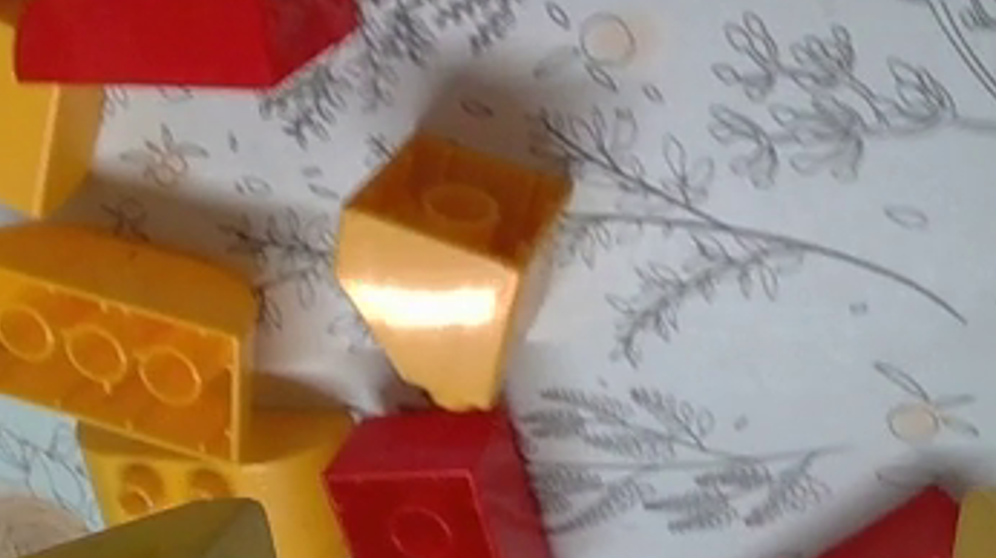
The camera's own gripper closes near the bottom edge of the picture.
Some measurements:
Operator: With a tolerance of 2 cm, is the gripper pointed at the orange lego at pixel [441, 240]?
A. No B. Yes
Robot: A
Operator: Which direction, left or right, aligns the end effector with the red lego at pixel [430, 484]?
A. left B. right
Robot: A
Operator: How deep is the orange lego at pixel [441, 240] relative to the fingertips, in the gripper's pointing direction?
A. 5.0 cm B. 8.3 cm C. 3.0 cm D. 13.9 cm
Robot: B
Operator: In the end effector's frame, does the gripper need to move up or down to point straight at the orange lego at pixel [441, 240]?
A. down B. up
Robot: A
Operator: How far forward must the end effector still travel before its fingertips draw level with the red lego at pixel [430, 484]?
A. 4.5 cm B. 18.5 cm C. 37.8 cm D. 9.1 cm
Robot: D
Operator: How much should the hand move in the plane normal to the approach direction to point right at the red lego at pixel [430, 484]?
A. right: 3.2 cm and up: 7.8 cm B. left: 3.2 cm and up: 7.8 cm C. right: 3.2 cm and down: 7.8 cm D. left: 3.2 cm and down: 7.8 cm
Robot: D
